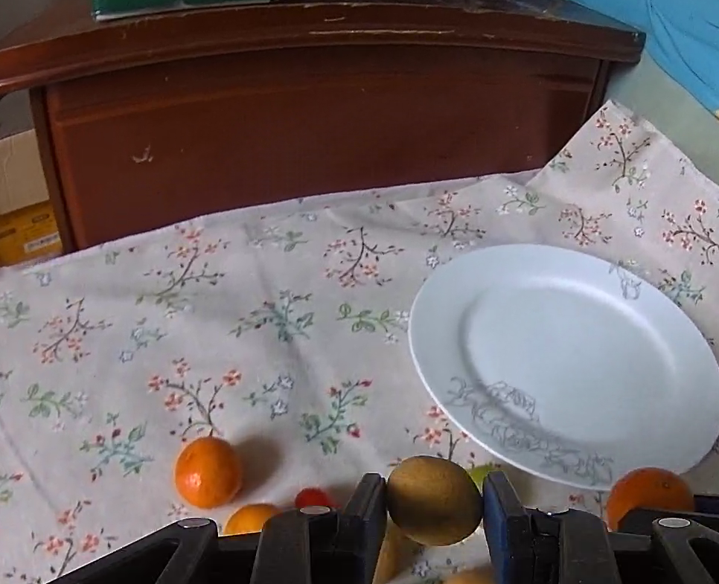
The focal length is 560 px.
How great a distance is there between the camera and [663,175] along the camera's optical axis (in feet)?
1.319

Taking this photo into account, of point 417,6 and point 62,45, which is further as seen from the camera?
point 417,6

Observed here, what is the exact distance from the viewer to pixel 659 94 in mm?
405

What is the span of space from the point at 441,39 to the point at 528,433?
270mm

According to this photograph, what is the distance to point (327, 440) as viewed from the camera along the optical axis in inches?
11.03

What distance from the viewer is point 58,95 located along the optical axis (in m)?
0.311

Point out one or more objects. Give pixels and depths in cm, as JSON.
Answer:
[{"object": "white plate", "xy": [568, 367], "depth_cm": 32.2}, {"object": "dark wooden cabinet", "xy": [318, 91], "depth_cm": 37.5}, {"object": "floral tablecloth", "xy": [139, 345], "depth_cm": 32.5}, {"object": "brown kiwi", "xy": [433, 500], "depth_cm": 13.6}]

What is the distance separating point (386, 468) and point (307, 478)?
0.132 ft

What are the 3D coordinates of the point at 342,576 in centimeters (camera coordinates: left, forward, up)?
(0.5, 9.9, -5.5)

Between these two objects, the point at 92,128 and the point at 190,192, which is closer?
the point at 92,128

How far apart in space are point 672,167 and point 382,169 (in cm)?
23.7

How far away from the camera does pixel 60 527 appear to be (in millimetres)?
228

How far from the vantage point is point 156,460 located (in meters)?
0.265

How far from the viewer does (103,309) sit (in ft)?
1.134

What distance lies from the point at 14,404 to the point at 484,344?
292 millimetres

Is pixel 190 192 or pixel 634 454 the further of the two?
pixel 190 192

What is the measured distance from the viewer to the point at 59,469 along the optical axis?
10.01 inches

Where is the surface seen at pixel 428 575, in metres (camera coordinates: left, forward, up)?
(-0.028, 0.224, -0.126)
